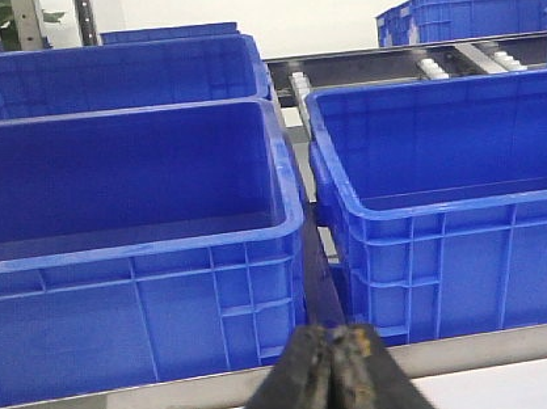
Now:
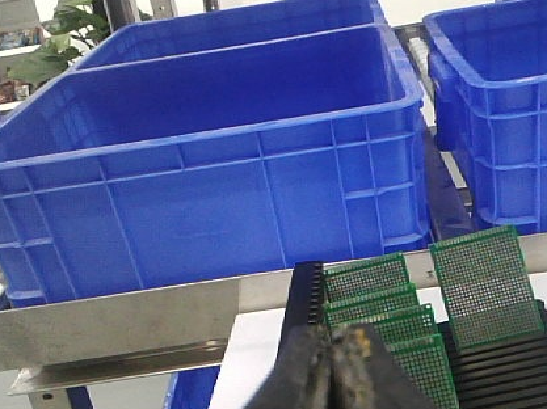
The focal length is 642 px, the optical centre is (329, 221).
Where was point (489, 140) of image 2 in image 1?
[365, 261]
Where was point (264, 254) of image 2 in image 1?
[134, 367]
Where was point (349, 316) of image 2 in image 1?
out of view
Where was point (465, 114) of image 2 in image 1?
[343, 224]
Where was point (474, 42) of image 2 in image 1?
[354, 122]
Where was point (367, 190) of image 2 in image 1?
[245, 307]
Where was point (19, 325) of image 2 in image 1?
out of view
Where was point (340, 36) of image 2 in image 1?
[221, 109]
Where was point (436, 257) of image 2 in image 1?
out of view
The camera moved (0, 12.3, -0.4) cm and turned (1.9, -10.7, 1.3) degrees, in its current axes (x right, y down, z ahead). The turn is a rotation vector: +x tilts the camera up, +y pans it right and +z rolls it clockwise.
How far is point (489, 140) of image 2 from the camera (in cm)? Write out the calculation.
In image 1: (365, 261)
Lens distortion: small
Corrected for the turn = (365, 261) rotated by (-1.9, 10.7, -1.3) degrees = (489, 282)
Disparity in y = 282 - 140 = 142 px
Pixels from centre = 282 - 221 = 61 px
Depth = (focal length * move down - pixels from centre * move ahead) / disparity = (642 * 12.3 - 61 * (-0.4)) / 142 = (7896.6 - (-24.4)) / 142 = 7921 / 142 = 55.8 cm
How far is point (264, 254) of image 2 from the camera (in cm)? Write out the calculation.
In image 1: (134, 367)
Lens distortion: small
Corrected for the turn = (134, 367) rotated by (-1.9, 10.7, -1.3) degrees = (262, 387)
Disparity in y = 387 - 254 = 133 px
Pixels from centre = 387 - 221 = 166 px
Depth = (focal length * move down - pixels from centre * move ahead) / disparity = (642 * 12.3 - 166 * (-0.4)) / 133 = (7896.6 - (-66.4)) / 133 = 7963 / 133 = 59.9 cm
